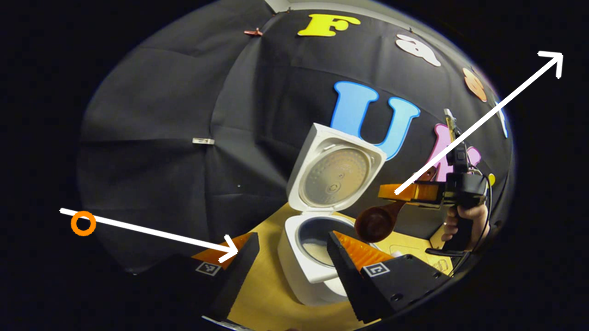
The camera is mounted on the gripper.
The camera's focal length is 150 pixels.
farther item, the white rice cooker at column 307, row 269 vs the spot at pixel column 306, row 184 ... spot at pixel column 306, row 184
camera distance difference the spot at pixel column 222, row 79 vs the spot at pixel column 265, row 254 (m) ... 0.13
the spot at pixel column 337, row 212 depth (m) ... 0.71
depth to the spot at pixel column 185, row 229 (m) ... 0.53
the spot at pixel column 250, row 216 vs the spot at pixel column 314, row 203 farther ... spot at pixel column 250, row 216
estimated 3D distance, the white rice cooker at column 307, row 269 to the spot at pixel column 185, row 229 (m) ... 0.67
